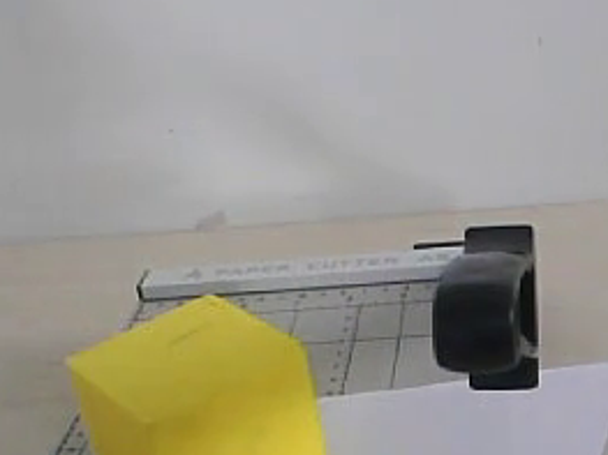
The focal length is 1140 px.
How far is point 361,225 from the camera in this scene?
2.316 ft

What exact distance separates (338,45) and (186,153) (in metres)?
0.121

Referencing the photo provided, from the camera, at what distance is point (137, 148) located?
71.9cm

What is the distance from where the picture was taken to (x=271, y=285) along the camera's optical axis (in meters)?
0.557

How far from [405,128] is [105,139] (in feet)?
0.614

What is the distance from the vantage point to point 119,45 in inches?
27.11

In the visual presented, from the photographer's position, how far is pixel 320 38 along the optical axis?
66.3 centimetres

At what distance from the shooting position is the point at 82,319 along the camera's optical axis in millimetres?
650

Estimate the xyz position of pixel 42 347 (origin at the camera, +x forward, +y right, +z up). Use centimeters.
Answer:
(62.9, -14.1, -6.6)

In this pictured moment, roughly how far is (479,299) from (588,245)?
0.414 m

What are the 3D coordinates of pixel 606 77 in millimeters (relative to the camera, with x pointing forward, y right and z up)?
(642, 171, 85)

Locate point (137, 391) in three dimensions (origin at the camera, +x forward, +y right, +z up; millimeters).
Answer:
(372, -54, -53)

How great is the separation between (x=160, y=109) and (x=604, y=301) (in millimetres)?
294

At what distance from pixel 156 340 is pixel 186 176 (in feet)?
1.082

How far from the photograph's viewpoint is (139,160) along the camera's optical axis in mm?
723

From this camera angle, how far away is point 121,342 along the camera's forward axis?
40.6 cm

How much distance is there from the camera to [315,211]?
717mm
